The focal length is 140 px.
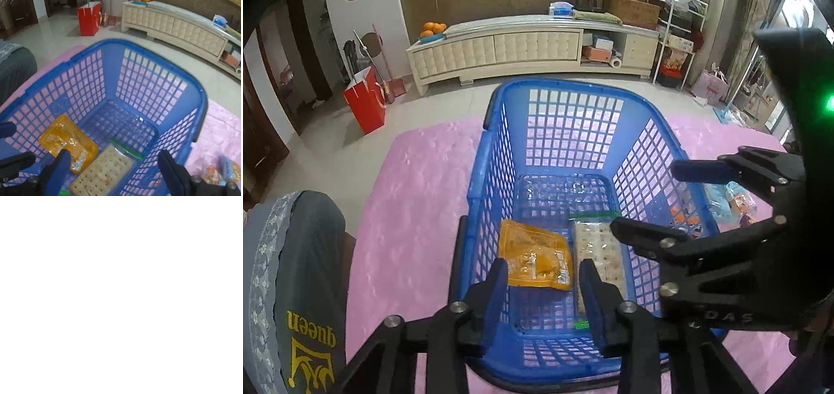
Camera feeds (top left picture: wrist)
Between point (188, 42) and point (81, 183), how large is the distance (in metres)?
1.46

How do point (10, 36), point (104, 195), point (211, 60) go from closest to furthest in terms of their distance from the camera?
point (104, 195) → point (211, 60) → point (10, 36)

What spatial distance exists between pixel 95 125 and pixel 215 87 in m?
1.17

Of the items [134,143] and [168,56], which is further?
[168,56]

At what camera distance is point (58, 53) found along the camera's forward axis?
3.996ft

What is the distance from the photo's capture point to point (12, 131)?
11.9 centimetres

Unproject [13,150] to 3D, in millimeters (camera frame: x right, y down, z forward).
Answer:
(-156, 72, 147)

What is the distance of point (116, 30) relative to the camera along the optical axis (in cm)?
153.2

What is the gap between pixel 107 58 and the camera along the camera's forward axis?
9.05 inches

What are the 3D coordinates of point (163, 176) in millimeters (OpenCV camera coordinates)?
(34, 59, 90)

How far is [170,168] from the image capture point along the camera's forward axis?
0.08 m

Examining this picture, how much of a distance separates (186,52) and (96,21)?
41.11 inches

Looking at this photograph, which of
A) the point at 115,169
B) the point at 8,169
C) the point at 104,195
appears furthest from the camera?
the point at 115,169

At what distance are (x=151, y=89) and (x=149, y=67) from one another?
3.9cm

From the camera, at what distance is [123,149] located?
8.91 inches

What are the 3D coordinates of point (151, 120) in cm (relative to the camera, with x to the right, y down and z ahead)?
(6.0, 4.2, 25.9)

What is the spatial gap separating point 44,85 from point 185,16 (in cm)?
135.8

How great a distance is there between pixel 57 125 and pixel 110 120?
105 mm

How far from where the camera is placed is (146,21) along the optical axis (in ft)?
4.24

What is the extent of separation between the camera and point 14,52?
50.0cm

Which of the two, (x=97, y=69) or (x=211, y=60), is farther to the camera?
(x=211, y=60)

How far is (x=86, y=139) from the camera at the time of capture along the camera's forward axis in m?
0.22

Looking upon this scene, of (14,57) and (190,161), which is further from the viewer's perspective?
(14,57)
